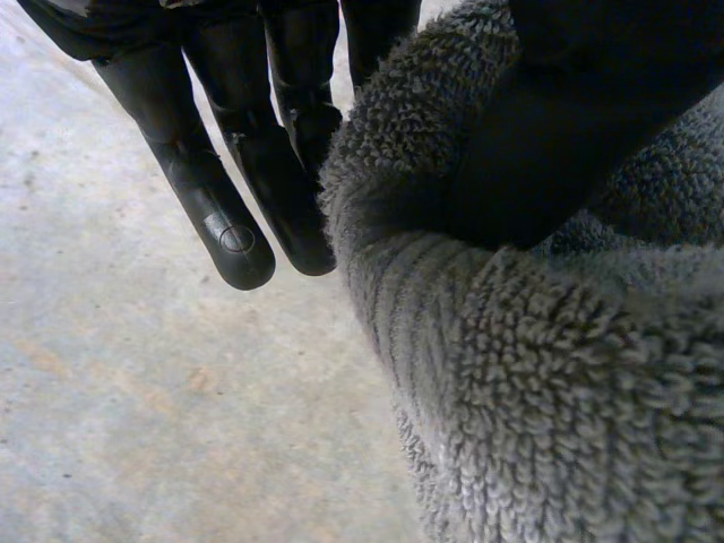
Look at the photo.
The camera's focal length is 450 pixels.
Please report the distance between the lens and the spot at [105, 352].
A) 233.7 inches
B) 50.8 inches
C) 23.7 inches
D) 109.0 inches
C) 23.7 inches

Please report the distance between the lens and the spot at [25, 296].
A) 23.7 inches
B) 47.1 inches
A) 23.7 inches

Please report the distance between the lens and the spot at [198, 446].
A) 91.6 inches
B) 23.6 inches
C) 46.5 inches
B) 23.6 inches

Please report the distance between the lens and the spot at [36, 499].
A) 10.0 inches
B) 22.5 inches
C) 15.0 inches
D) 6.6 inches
B) 22.5 inches

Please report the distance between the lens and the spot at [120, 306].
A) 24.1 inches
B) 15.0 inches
A) 24.1 inches

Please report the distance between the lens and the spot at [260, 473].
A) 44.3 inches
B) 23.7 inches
B) 23.7 inches

